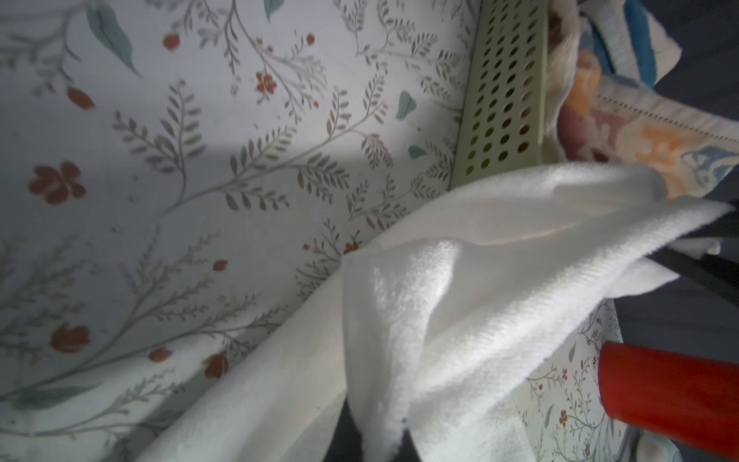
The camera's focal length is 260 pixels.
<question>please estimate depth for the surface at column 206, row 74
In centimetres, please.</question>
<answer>14.4 centimetres</answer>
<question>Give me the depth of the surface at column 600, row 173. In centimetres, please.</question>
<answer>15.4 centimetres</answer>
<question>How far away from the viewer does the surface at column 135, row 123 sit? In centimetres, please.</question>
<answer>12.5 centimetres</answer>
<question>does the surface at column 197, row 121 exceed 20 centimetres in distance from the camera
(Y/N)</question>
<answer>N</answer>
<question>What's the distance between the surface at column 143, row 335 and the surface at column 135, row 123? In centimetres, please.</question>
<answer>9.4 centimetres</answer>
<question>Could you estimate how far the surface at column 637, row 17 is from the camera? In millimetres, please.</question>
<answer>283 millimetres</answer>
